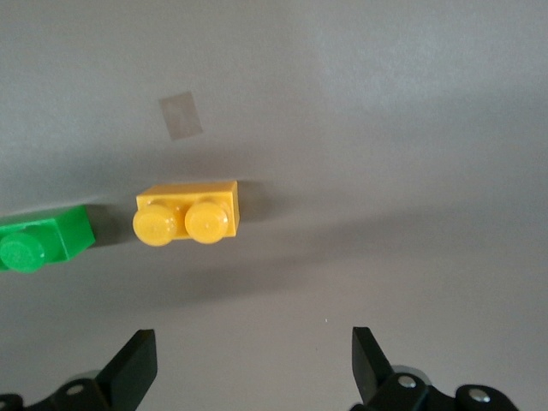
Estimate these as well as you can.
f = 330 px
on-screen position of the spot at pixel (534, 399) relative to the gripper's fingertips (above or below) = below
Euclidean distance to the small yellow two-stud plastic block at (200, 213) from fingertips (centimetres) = 7.9
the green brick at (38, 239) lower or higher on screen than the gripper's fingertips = higher
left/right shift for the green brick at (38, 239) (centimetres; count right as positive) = -13.5
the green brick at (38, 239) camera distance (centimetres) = 20.1
